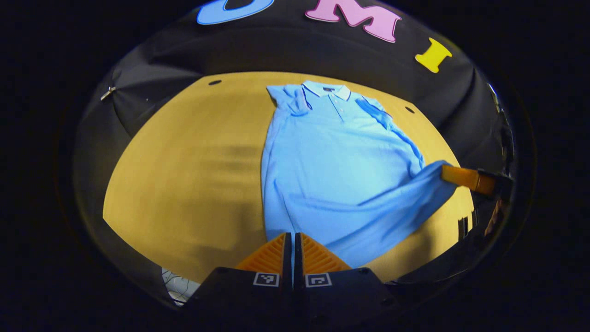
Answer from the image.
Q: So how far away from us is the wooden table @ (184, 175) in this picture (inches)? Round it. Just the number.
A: 8
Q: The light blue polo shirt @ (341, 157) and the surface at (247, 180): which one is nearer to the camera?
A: surface at (247, 180)
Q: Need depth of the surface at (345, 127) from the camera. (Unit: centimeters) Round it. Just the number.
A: 30
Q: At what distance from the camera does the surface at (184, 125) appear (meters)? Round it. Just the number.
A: 0.26
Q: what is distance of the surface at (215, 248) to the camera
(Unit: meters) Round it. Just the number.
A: 0.14
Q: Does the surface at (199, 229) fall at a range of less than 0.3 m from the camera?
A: Yes
